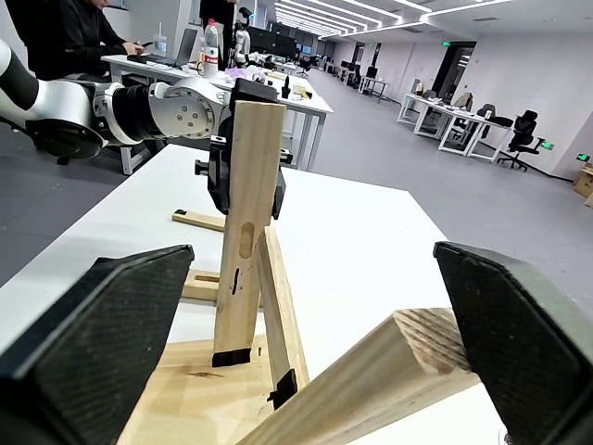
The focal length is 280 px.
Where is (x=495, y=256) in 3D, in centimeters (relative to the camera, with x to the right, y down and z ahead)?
(4.7, 0.5, 7.2)

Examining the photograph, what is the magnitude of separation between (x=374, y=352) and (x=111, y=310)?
68 millimetres

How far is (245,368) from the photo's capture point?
27.9cm

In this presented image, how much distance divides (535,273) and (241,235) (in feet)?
0.67

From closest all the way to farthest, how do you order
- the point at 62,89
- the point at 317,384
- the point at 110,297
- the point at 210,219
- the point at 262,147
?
the point at 110,297 → the point at 317,384 → the point at 262,147 → the point at 62,89 → the point at 210,219

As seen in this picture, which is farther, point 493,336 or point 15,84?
point 15,84

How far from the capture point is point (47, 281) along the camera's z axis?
1.079 feet

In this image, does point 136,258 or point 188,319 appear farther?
point 188,319

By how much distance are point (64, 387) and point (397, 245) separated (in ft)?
1.86

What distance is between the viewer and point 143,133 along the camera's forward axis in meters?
0.33

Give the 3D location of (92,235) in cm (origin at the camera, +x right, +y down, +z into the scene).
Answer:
(-31.5, -0.1, 41.0)

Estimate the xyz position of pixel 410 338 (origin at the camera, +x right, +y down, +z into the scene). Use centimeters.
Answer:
(2.7, 2.8, 7.6)

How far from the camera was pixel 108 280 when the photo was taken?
2.37 inches

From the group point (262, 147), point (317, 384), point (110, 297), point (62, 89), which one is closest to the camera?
point (110, 297)

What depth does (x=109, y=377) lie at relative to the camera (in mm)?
60

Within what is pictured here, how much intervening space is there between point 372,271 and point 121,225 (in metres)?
0.41

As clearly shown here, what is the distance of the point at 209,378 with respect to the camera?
0.27 meters

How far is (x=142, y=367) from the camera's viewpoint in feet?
0.23

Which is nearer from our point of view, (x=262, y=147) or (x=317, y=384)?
(x=317, y=384)

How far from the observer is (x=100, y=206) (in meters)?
0.47

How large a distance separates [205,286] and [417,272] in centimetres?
35.9

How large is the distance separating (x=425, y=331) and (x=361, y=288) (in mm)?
365

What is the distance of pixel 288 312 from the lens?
0.17 m
